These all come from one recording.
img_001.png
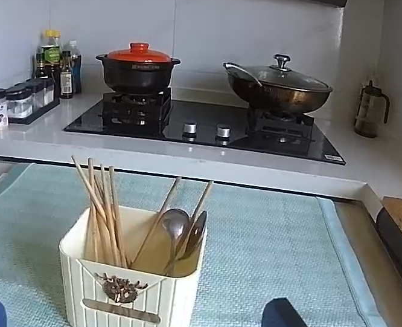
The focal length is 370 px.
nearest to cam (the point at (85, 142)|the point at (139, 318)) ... point at (139, 318)
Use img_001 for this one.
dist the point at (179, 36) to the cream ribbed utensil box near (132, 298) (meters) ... 1.08
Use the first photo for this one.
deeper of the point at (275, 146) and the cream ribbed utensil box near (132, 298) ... point at (275, 146)
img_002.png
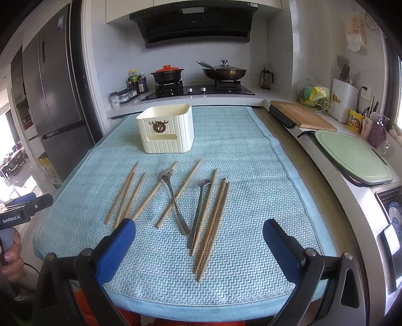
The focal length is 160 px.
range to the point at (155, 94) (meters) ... 1.00
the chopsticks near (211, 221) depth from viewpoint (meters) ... 0.28
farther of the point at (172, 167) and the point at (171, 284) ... point at (172, 167)
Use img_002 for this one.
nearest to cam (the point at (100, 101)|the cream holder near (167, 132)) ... cream holder near (167, 132)
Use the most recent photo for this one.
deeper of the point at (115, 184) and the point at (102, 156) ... point at (102, 156)
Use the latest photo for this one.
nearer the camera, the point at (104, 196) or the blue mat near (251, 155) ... point at (104, 196)
